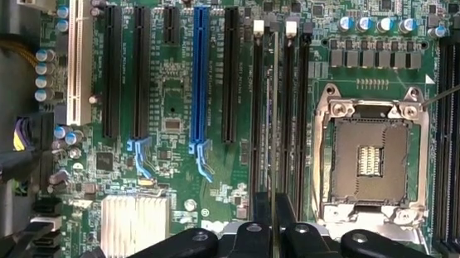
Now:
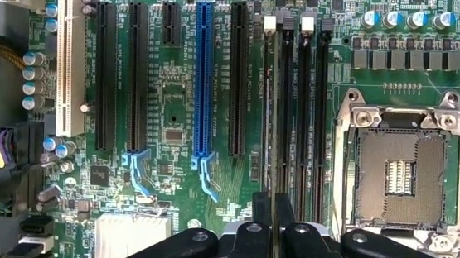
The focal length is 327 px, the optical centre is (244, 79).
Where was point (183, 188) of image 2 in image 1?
[180, 172]
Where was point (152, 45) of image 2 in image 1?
[153, 44]
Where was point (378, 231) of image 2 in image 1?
[351, 208]
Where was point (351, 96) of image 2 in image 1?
[328, 90]
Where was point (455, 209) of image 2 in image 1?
[416, 187]
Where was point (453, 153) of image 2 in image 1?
[415, 139]
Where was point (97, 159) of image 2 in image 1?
[102, 146]
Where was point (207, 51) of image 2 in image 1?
[203, 50]
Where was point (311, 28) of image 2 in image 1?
[294, 31]
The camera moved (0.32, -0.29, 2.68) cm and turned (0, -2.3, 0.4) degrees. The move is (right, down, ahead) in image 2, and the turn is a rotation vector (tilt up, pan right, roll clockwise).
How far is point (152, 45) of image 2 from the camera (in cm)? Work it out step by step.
In image 1: (153, 44)
Lens distortion: small
Corrected for the turn = (153, 44) rotated by (0, 2.3, -0.4) degrees = (167, 45)
Disparity in x = 167 − 152 = 15 px
Pixels from centre = 167 − 244 = -77 px
Depth = (focal length × move right − pixels from centre × move ahead) / disparity = (327 × 0.32 − (-77) × 2.68) / 15 = (104.64 − (-206.36)) / 15 = 311 / 15 = 20.7 cm
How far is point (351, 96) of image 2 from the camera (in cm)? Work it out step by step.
In image 1: (328, 90)
Lens distortion: small
Corrected for the turn = (328, 90) rotated by (0, 2.3, -0.4) degrees = (342, 89)
Disparity in x = 342 − 351 = -9 px, too small to triangulate
Depth ≈ 19.3 cm
